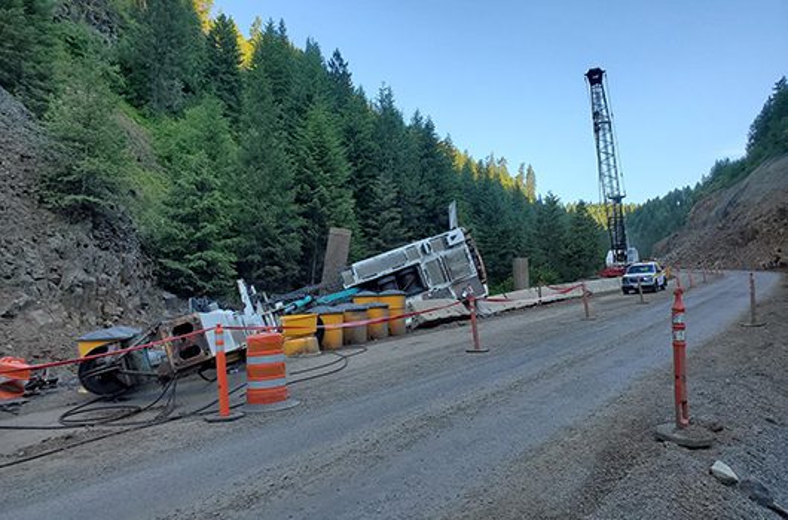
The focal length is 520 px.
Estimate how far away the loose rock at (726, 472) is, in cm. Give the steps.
Endpoints: (712, 463), (736, 484)
Actual size ≈ 28.1 cm
Size in the image = √((736 - 712)² + (484 - 463)²) = 32 px
Depth = focal length · actual size / size in the image = 520 · 28.1 / 32 = 456.6 cm
